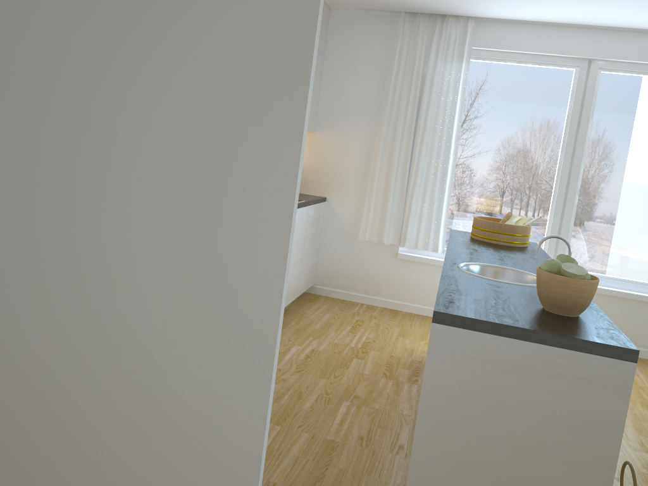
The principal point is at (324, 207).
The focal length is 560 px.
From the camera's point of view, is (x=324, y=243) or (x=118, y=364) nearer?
(x=118, y=364)

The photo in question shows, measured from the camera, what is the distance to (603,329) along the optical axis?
1825mm

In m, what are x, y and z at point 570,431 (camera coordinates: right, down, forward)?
(0.75, 0.68, 1.70)

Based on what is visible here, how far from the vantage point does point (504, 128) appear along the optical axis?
5.02m

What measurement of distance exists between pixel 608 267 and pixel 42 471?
4.87 meters

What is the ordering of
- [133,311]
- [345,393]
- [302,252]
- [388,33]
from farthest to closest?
1. [388,33]
2. [302,252]
3. [345,393]
4. [133,311]

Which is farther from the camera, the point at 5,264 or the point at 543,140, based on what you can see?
the point at 543,140

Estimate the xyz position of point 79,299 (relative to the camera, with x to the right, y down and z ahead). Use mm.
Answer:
(-456, 171, 1043)

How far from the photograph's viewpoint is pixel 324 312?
4.89m

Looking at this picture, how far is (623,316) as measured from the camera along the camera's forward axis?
4.81 meters

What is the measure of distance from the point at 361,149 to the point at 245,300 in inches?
172

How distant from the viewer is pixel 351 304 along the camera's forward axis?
5271 mm

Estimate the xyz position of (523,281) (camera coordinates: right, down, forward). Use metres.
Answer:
(0.95, 0.36, 2.68)

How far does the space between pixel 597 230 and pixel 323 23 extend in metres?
3.05

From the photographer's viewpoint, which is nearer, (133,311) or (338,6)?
(133,311)

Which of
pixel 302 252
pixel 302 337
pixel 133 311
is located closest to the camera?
pixel 133 311

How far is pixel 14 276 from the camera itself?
1075mm

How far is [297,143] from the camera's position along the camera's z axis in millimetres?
920

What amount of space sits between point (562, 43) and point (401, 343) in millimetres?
2870

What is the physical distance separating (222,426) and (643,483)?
2.66m

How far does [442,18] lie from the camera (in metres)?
4.96

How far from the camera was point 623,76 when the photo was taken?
476 cm

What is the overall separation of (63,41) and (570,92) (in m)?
4.71
